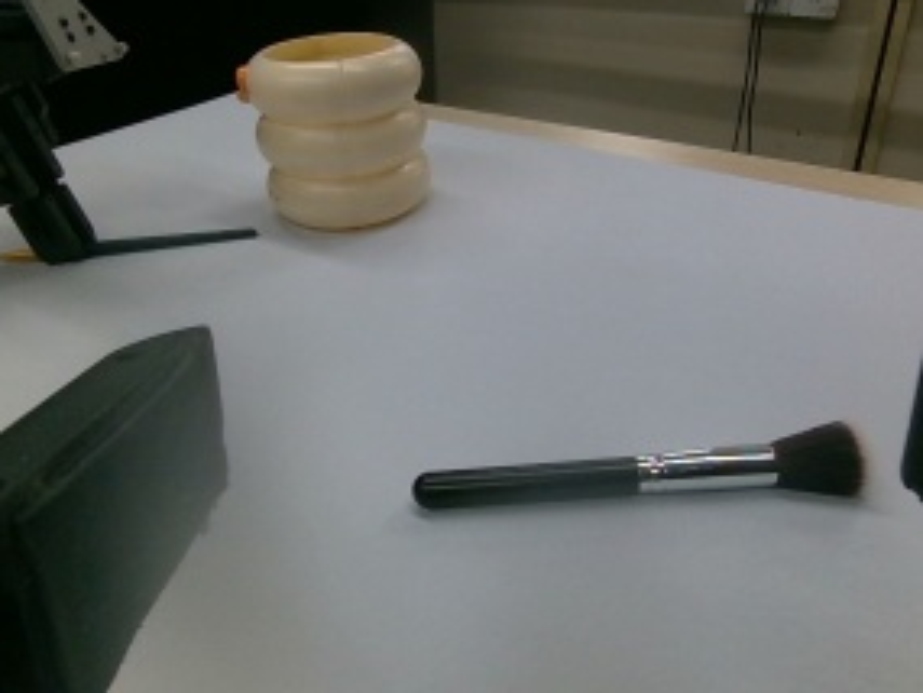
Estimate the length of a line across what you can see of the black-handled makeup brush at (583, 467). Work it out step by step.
Physical span ≈ 14.4 cm
Opposite edges: (421, 473), (862, 459)
Apparent span = √((862 − 421)² + (473 − 459)²) = 441 px
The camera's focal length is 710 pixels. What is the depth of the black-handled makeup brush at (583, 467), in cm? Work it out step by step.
Depth = focal length × physical span ÷ apparent span = 710 × 14.4 ÷ 441 = 23.2 cm
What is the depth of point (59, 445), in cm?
6.1
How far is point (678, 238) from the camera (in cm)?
39.8
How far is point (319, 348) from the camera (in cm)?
31.9
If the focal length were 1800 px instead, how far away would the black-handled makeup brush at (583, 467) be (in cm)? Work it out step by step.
Depth = focal length × physical span ÷ apparent span = 1800 × 14.4 ÷ 441 = 58.8 cm
